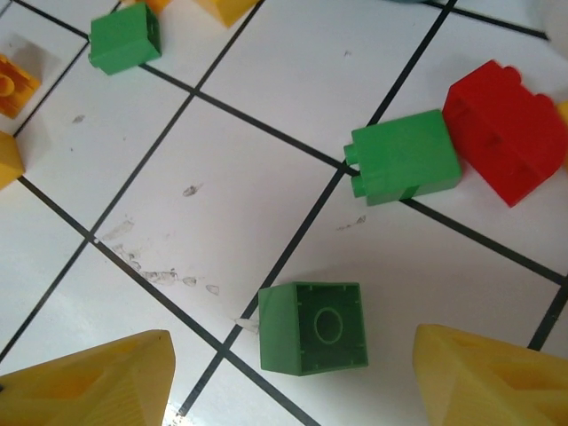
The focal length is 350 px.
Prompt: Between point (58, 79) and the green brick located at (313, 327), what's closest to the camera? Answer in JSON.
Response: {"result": "green brick located at (313, 327)"}

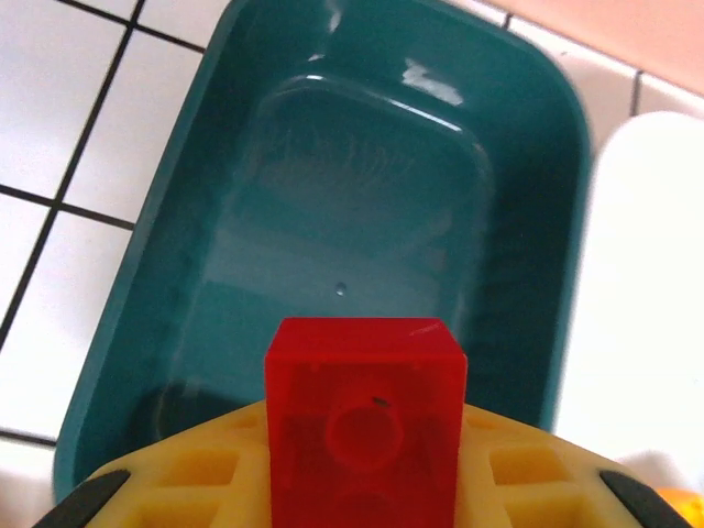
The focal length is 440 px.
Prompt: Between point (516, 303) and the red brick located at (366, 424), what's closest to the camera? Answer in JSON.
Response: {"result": "red brick located at (366, 424)"}

